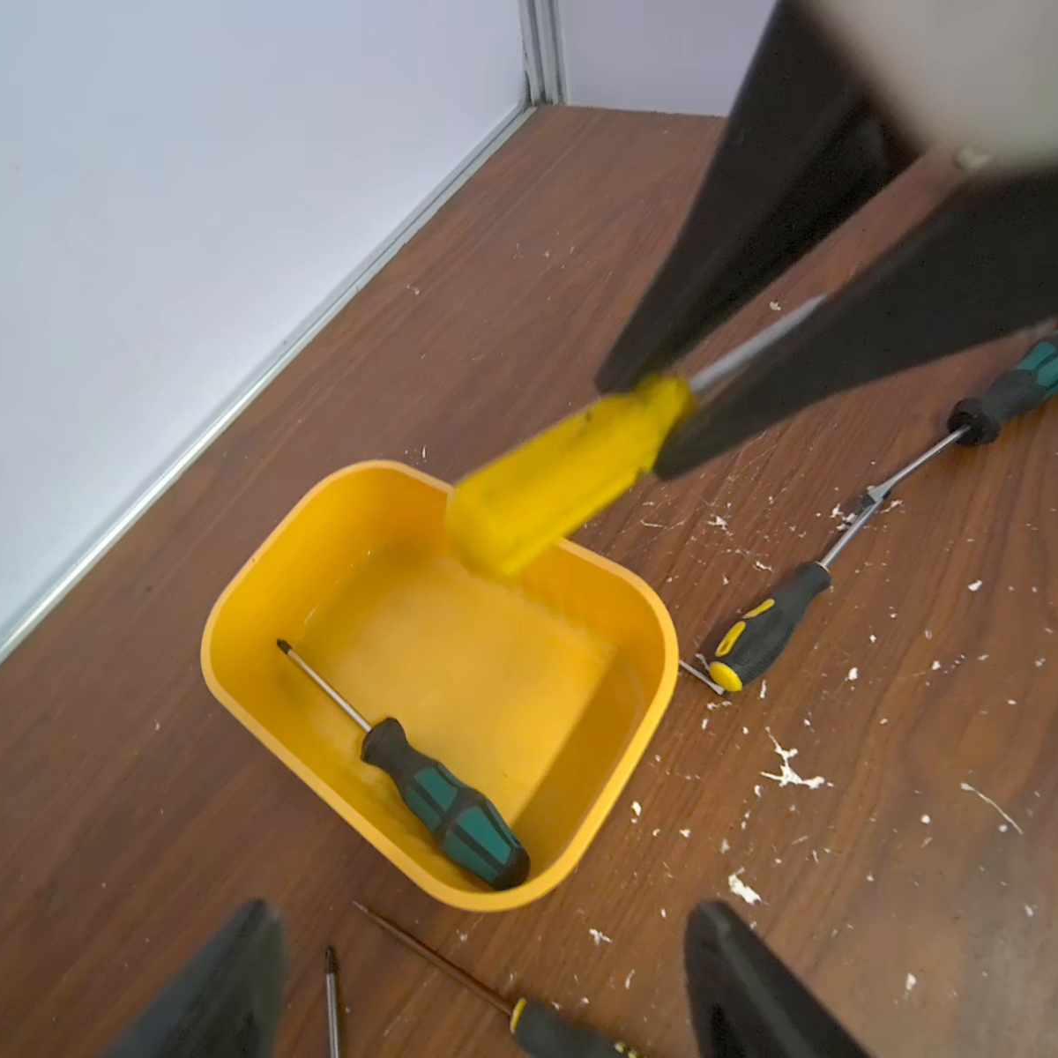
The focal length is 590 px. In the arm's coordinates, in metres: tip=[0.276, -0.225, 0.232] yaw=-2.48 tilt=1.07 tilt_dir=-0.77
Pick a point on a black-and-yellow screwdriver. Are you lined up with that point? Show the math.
Black-and-yellow screwdriver: at (530, 1023)
Going straight down, the gripper lands at: (594, 963)
Error right in the image ≈ -0.029 m
Error up in the image ≈ -0.021 m
Image right, in the arm's axes = (cos(yaw), sin(yaw)) = (cos(-2.48), sin(-2.48)) = (-0.789, -0.614)
Image up, in the arm's axes = (-sin(yaw), cos(yaw)) = (0.614, -0.789)
Move = error right · image right + error up · image up = -0.029 · (-0.789, -0.614) + (-0.021) · (0.614, -0.789) = (0.010, 0.034) m
New position = tip + move = (0.276, -0.225) + (0.010, 0.034) = (0.286, -0.191) m
Distance to move = √(0.010² + 0.034²) = 0.035 m
Lined up (within 0.02 m)? 0.035 ≥ 0.02, so no
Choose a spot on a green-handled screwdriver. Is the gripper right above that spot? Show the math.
Green-handled screwdriver: at (471, 831)
Going straight down, the gripper lands at: (594, 963)
Error right in the image ≈ -0.050 m
Error up in the image ≈ 0.049 m
Image right, in the arm's axes = (cos(yaw), sin(yaw)) = (cos(-2.48), sin(-2.48)) = (-0.789, -0.614)
Image up, in the arm's axes = (-sin(yaw), cos(yaw)) = (0.614, -0.789)
Move = error right · image right + error up · image up = -0.050 · (-0.789, -0.614) + 0.049 · (0.614, -0.789) = (0.070, -0.008) m
New position = tip + move = (0.276, -0.225) + (0.070, -0.008) = (0.346, -0.233) m
Distance to move = √(0.070² + (-0.008)²) = 0.070 m
Lined up (within 0.02 m)? 0.070 ≥ 0.02, so no
